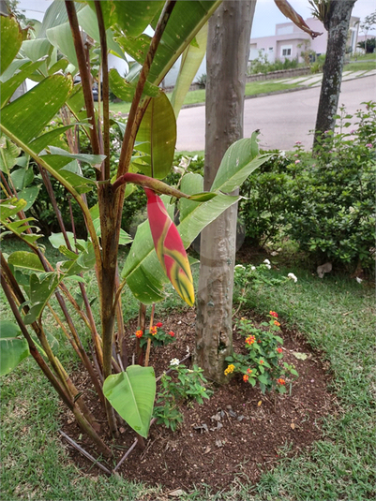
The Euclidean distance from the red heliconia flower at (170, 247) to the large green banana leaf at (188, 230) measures 1.4 feet.
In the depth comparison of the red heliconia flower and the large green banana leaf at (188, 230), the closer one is the red heliconia flower.
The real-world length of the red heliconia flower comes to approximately 0.9 feet.
